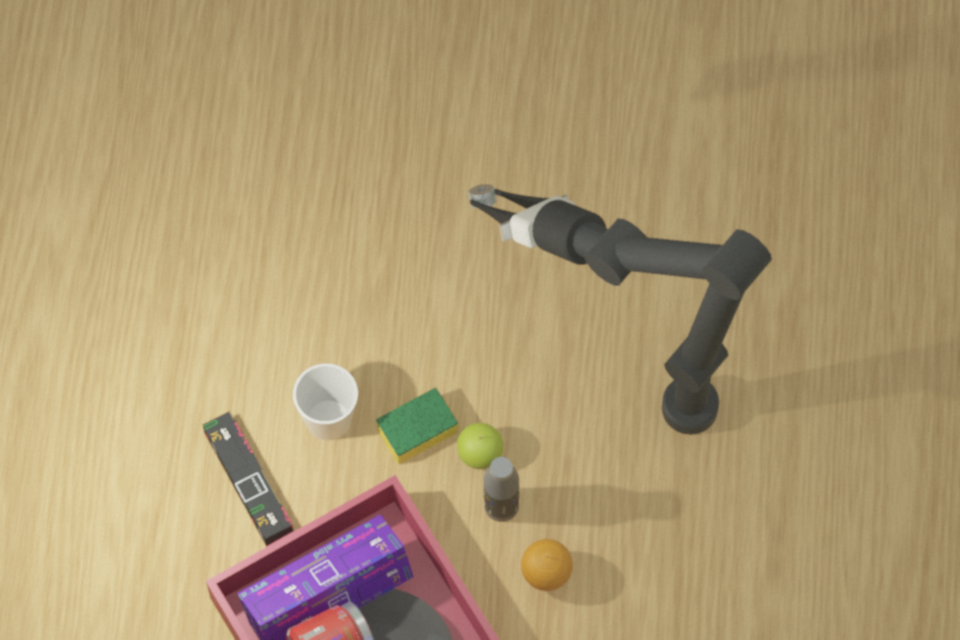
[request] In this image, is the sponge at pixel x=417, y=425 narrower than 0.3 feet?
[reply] yes
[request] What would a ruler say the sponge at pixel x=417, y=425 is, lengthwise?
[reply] around 0.3 feet
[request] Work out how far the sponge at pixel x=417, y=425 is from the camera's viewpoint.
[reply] around 16.0 feet
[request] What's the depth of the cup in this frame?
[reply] around 16.2 feet
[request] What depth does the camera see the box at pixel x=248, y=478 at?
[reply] around 15.9 feet
